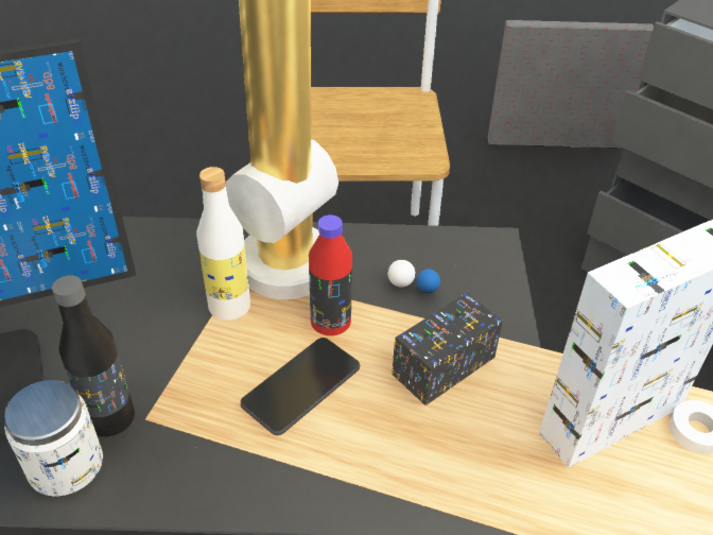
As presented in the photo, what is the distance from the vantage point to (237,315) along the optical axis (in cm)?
110.7

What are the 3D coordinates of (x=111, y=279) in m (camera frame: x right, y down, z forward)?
(-0.300, 0.015, 0.965)

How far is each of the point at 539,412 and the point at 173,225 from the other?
63.4cm

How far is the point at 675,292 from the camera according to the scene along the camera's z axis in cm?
78.4

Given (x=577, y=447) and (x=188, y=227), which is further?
(x=188, y=227)

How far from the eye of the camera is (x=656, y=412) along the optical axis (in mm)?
974

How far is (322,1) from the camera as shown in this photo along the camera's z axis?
208.2cm

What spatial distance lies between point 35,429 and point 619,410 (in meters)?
0.646

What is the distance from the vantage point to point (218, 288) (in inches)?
41.92

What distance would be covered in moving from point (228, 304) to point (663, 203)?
1.604 m

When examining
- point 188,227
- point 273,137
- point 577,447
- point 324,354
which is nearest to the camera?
point 577,447

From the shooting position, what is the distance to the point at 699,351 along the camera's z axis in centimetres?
91.9

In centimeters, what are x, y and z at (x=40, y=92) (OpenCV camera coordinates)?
(-31.2, -17.2, 77.8)

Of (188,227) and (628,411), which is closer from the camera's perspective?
(628,411)

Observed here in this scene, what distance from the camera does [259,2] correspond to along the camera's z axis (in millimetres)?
856

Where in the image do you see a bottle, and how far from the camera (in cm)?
(330, 279), 101.4 cm

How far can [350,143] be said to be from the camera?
6.787 ft

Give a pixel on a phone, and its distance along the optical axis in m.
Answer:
(299, 385), 1.015 m

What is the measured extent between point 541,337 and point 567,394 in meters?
1.341
